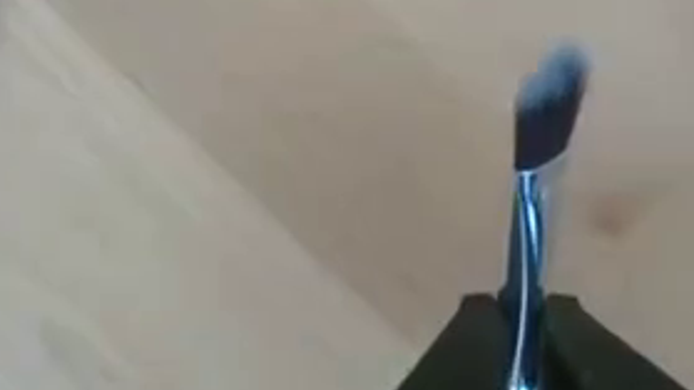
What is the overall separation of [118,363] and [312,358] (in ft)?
0.153

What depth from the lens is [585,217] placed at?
0.174m

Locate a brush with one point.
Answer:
(531, 227)

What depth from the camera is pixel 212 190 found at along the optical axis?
188 mm

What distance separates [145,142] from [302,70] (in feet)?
0.129

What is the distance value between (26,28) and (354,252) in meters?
0.088

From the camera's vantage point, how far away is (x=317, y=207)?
0.605 feet

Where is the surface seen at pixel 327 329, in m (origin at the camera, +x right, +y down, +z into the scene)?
(-0.004, 0.031, 0.189)

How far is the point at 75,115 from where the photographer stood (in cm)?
19.1

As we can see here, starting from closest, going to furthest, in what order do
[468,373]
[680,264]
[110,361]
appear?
[468,373] < [680,264] < [110,361]

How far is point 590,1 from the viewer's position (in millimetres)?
167

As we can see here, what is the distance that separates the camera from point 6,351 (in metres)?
0.204

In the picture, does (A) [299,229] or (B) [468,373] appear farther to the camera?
(A) [299,229]

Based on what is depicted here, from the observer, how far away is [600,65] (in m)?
0.169

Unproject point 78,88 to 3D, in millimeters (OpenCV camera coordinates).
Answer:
(-59, -24, 189)

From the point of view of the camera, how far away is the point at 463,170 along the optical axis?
0.177 m

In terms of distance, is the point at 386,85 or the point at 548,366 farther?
the point at 386,85

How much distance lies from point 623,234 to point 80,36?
128 mm
